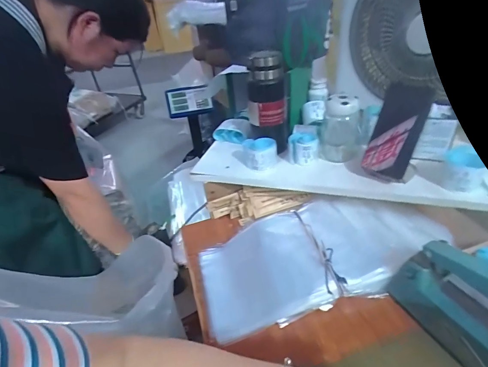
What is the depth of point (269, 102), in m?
0.60
